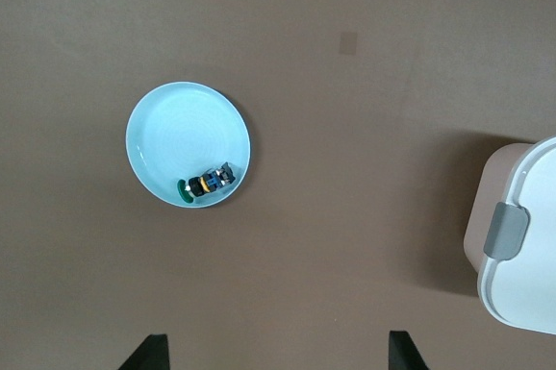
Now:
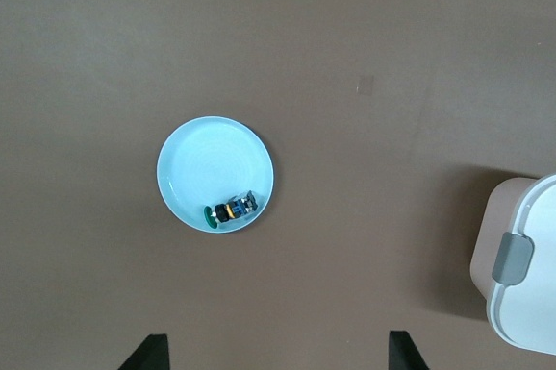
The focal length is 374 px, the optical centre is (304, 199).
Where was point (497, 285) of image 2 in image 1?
[489, 260]
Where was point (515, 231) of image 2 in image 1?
[509, 201]
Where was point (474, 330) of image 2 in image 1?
[468, 306]
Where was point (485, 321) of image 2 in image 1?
[476, 297]
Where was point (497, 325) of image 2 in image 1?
[489, 302]
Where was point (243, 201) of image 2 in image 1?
[218, 173]
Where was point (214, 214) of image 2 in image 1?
[187, 188]
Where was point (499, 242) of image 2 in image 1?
[492, 213]
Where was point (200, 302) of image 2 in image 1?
[180, 280]
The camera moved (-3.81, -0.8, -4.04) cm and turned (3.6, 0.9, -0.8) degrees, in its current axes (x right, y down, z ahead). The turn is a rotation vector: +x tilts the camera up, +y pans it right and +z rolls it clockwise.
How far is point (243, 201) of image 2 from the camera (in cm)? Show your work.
In image 1: (218, 173)
Lens distortion: small
With the camera's turn undone = (218, 173) rotated by (-3.6, -0.9, 0.8) degrees = (212, 195)
Parallax in x = 212 - 243 = -31 px
Pixels from centre = 212 - 304 = -92 px
Depth = (focal length · move right - pixels from centre · move ahead) / parallax = (374 · (-3.81) - (-92) · (-4.04)) / (-31) = (-1424.94 - 371.68) / (-31) = -1796.62 / (-31) = 58.0 cm
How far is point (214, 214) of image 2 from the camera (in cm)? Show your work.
In image 1: (187, 188)
Lens distortion: small
With the camera's turn undone = (187, 188) rotated by (-3.6, -0.9, 0.8) degrees = (181, 210)
Parallax in x = 181 - 214 = -33 px
Pixels from centre = 181 - 304 = -123 px
Depth = (focal length · move right - pixels from centre · move ahead) / parallax = (374 · (-3.81) - (-123) · (-4.04)) / (-33) = (-1424.94 - 496.92) / (-33) = -1921.86 / (-33) = 58.2 cm
